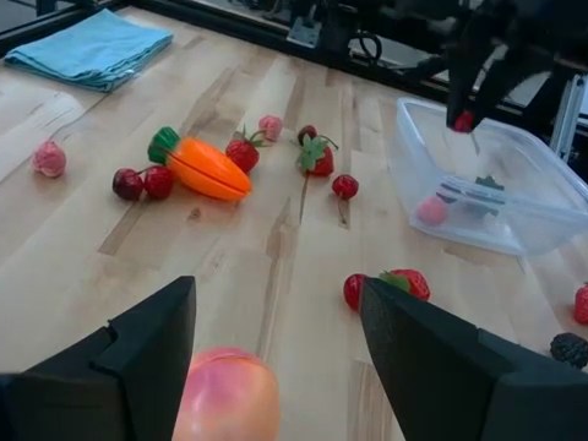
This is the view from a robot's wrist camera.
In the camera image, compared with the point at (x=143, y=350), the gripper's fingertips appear higher.
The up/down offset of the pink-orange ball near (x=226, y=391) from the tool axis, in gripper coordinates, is 8.2 cm down.
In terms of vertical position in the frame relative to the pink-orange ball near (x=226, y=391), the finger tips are further up.
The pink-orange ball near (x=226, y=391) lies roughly 9.9 cm from the fingertips.
